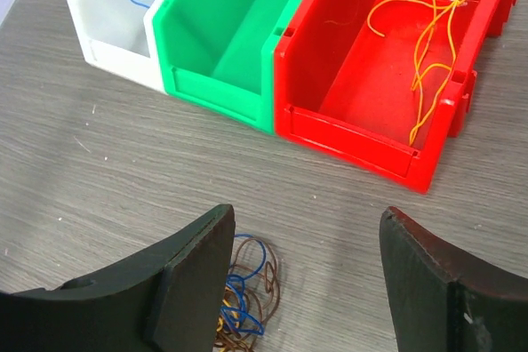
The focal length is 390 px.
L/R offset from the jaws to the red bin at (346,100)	right by 1.2 in
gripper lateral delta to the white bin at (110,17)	left by 7.9 in
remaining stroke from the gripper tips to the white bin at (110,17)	11.3 in
